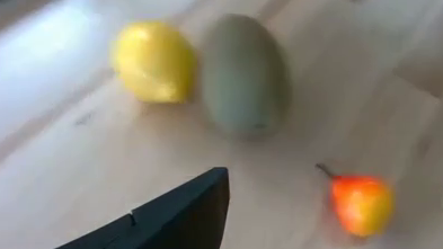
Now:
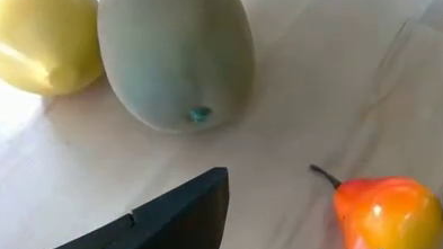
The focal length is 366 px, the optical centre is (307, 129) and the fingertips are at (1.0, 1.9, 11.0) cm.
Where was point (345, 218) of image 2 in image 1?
[337, 197]
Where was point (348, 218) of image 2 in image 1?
[339, 196]
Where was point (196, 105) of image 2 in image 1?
[259, 123]
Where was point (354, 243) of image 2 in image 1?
[342, 211]
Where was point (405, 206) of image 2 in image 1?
[373, 193]
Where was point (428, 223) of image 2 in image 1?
[385, 203]
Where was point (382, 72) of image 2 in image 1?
[367, 106]
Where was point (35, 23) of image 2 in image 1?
[162, 60]
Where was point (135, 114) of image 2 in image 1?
[221, 123]
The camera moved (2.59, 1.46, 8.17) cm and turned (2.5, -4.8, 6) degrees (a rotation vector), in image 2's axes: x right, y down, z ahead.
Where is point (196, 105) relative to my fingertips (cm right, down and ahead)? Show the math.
In image 1: (259, 123)
Lens distortion: small
Corrected for the turn = (259, 123) rotated by (-2.5, 4.8, -6) degrees = (290, 142)
Parallax in x = 290 - 196 = 94 px
Pixels from centre = 290 - 307 = -17 px
Depth = (focal length * move right - pixels from centre * move ahead) / parallax = (366 * 2.59 - (-17) * 8.17) / 94 = (947.94 - (-138.89)) / 94 = 1086.83 / 94 = 11.6 cm
Right of the camera = (x - centre x) * depth / focal length = (196 - 307) * 11.6 / 366 = -3.5 cm
Down from the camera = (y - centre y) * depth / focal length = (105 - 129) * 11.6 / 366 = -0.8 cm
From the fingertips = (right, down, depth) - fingertips = (-3.5, -0.8, 11.6) - (1.0, 1.9, 11.0) = (-4.5, -2.7, 0.6) cm
Between the fingers? no
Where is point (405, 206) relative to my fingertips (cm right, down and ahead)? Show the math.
In image 1: (373, 193)
Lens distortion: small
Corrected for the turn = (373, 193) rotated by (-2.5, 4.8, -6) degrees = (413, 202)
Parallax in x = 413 - 405 = 8 px, too small to triangulate
Depth by eye ≈ 10.0 cm
Right of the camera = (x - centre x) * depth / focal length = (405 - 307) * 10.0 / 366 = 2.7 cm
Down from the camera = (y - centre y) * depth / focal length = (206 - 129) * 10.0 / 366 = 2.1 cm
From the fingertips = (right, down, depth) - fingertips = (2.7, 2.1, 10.0) - (1.0, 1.9, 11.0) = (1.7, 0.2, -1.0) cm
Between the fingers? yes
